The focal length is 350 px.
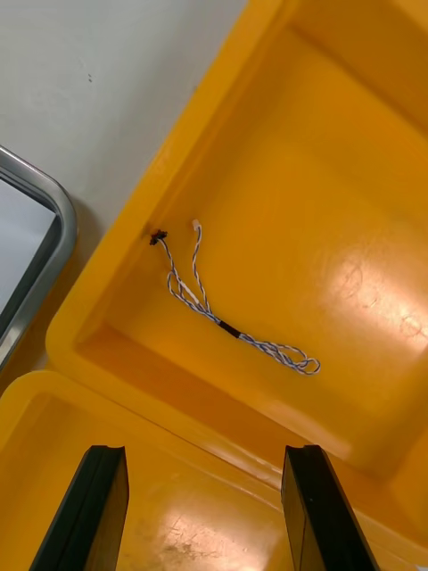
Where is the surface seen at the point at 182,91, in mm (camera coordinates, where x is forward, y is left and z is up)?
(261, 18, 145)

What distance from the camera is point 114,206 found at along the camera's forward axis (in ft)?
0.88

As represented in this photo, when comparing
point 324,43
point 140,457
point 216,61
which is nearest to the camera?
point 216,61

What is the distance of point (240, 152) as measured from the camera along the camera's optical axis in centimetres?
26.9

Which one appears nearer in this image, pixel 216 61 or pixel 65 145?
pixel 216 61

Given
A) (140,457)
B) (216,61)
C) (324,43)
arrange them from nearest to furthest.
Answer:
1. (216,61)
2. (324,43)
3. (140,457)

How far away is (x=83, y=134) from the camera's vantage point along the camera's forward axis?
26.0 cm

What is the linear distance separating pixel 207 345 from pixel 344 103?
8.65 inches

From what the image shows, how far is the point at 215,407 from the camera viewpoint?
26.6 centimetres

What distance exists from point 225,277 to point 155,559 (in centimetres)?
26.6

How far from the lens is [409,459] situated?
323mm

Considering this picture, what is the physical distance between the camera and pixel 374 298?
29.7 cm

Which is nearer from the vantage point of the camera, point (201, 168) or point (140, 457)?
point (201, 168)

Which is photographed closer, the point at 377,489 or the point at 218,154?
the point at 218,154

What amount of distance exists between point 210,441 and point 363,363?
0.16m

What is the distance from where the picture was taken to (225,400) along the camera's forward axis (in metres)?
0.29

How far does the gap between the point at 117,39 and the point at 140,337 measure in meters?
0.22

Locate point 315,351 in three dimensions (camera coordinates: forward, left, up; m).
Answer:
(0.299, -0.092, -0.056)

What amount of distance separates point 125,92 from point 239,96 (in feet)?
0.28

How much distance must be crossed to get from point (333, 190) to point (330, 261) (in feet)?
0.19

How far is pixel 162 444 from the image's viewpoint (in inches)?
9.09

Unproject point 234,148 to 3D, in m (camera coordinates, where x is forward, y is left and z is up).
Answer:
(0.268, -0.022, 0.104)

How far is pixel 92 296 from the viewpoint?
21.1cm
